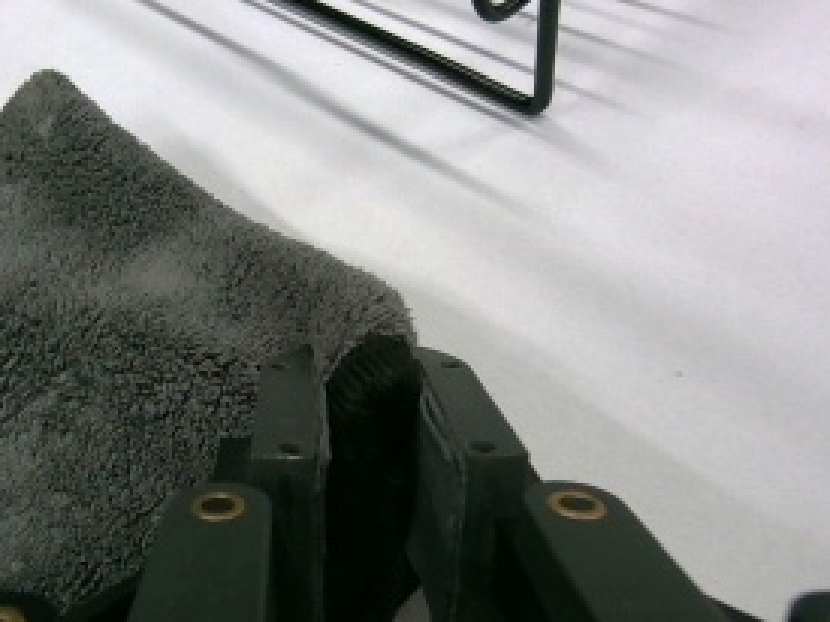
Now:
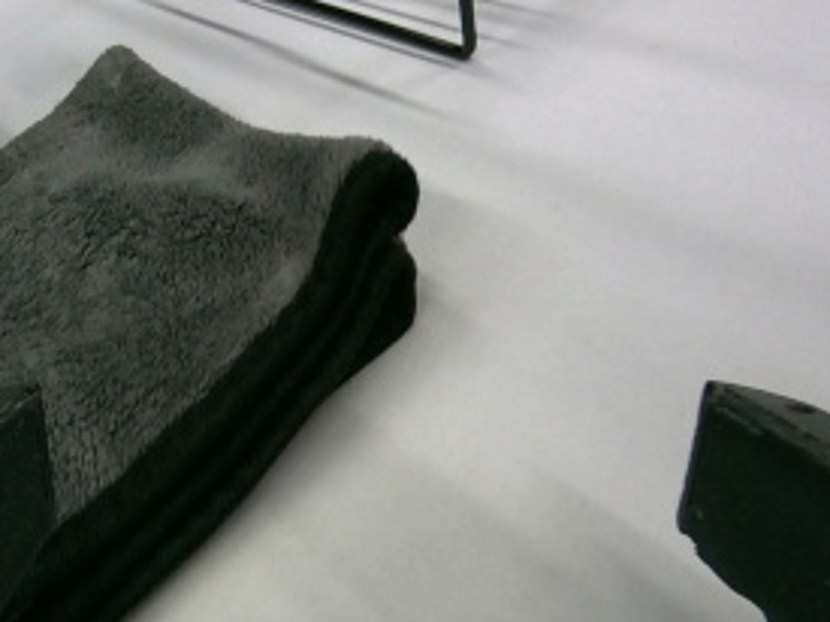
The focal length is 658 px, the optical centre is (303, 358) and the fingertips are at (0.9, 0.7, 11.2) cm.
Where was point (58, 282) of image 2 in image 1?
out of view
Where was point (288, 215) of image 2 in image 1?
[291, 388]
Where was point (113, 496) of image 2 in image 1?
out of view
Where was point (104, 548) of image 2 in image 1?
out of view
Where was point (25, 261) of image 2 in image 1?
out of view
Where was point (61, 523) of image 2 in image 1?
out of view
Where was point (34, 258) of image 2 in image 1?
out of view
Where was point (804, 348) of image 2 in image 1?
out of view
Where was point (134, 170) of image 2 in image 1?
[70, 271]
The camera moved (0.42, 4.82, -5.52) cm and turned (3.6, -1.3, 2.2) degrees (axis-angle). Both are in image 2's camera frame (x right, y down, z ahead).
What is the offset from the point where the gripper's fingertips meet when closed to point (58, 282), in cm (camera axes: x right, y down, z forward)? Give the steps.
In image 1: out of view, so can't triangulate
Estimated depth ≈ 17.5 cm
Right of the camera = (x − centre x) × depth ÷ focal length = (58 − 303) × 17.5 ÷ 658 = -6.5 cm
Down from the camera = (y − centre y) × depth ÷ focal length = (282 − 358) × 17.5 ÷ 658 = -2.0 cm
From the fingertips = (right, down, depth) − fingertips = (-6.5, -2.0, 17.5) − (0.9, 0.7, 11.2) = (-7.4, -2.7, 6.3) cm
Between the fingers? no
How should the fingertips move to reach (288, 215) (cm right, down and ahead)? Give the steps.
In image 1: (291, 388)
Lens distortion: small
Without the rotation = (291, 388) rotated by (-3.6, 1.3, -2.2) degrees = (308, 430)
Disparity in y = 430 − 215 = 215 px
Pixels from centre = 430 − 358 = 72 px
Depth = (focal length × move down − pixels from centre × move ahead) ÷ disparity = (658 × 4.82 − 72 × (-5.52)) ÷ 215 = (3171.56 − (-397.44)) ÷ 215 = 3569 ÷ 215 = 16.6 cm
Right of the camera = (x − centre x) × depth ÷ focal length = (288 − 303) × 16.6 ÷ 658 = -0.4 cm
Down from the camera = (y − centre y) × depth ÷ focal length = (215 − 358) × 16.6 ÷ 658 = -3.6 cm
From the fingertips = (right, down, depth) − fingertips = (-0.4, -3.6, 16.6) − (0.9, 0.7, 11.2) = (-1.3, -4.3, 5.4) cm
Between the fingers? no
